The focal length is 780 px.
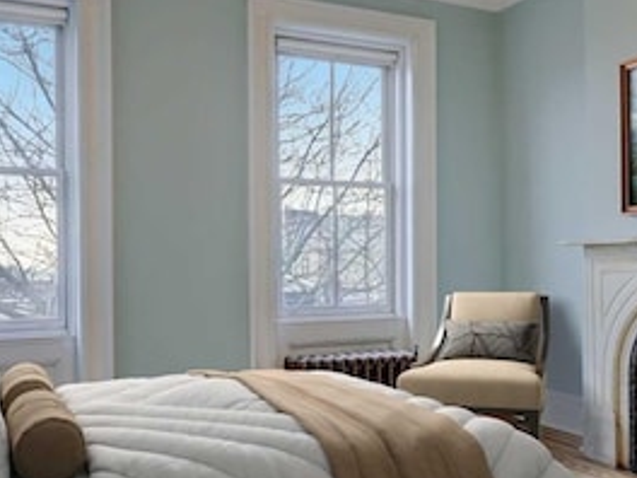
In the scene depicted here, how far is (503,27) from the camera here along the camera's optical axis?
5402 mm

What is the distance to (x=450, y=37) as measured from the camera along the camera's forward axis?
5281 millimetres

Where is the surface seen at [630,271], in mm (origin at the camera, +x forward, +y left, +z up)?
(3810, -1608, -167)

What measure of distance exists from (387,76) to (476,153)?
2.64 ft

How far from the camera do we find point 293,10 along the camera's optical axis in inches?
190

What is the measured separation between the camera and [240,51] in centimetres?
473

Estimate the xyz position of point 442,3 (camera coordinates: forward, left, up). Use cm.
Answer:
(525, -86, 158)

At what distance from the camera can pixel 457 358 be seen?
437 cm

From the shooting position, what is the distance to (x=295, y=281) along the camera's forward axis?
4.97 m

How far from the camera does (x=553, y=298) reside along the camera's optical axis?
4.84 metres

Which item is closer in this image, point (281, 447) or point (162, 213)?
point (281, 447)

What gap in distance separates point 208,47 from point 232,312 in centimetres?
155

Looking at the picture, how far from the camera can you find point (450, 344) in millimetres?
4422

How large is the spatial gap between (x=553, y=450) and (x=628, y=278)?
1110mm

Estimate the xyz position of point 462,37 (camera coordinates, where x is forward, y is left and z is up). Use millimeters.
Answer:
(5317, -1004, 1380)

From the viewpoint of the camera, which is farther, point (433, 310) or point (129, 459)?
point (433, 310)

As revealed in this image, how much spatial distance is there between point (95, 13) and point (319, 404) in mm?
2954

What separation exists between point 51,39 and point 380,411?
3.27m

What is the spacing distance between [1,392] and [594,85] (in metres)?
3.33

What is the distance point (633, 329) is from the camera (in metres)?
3.82
